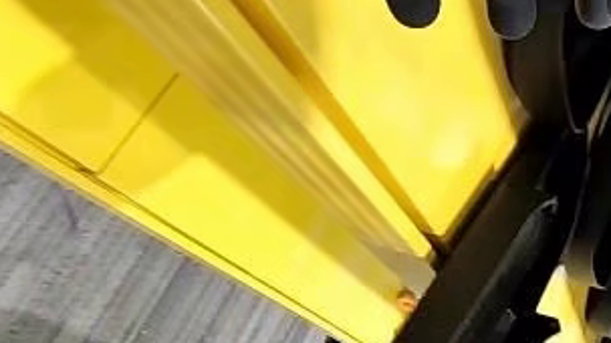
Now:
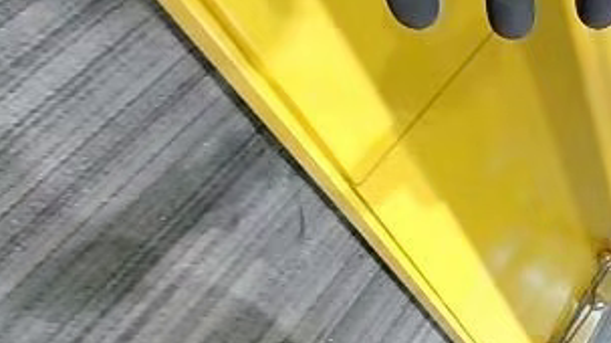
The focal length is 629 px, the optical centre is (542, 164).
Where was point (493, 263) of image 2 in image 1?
[312, 230]
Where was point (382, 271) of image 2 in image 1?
hidden
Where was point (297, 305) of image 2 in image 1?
[89, 304]
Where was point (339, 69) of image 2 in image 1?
[32, 42]
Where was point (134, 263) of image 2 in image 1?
out of view
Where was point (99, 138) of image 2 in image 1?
out of view
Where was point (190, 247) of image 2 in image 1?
out of view
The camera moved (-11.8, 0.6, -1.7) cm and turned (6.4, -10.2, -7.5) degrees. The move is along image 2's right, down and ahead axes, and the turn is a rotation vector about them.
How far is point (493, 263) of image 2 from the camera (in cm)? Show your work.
Match in image 1: (312, 230)
Lens distortion: small
Corrected for the turn = (312, 230) rotated by (-6.4, 10.2, 7.5) degrees = (419, 275)
Parallax in x = 419 − 493 = -74 px
Pixels from centre = 419 − 542 = -123 px
Depth = (focal length × move right − pixels from centre × move ahead) ÷ parallax = (629 × (-11.8) − (-123) × (-1.7)) ÷ (-74) = (-7422.2 − 209.1) ÷ (-74) = -7631.3 ÷ (-74) = 103.1 cm
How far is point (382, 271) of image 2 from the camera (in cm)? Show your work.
Match in image 1: hidden, so can't triangulate
Depth by eye ≈ 116.5 cm
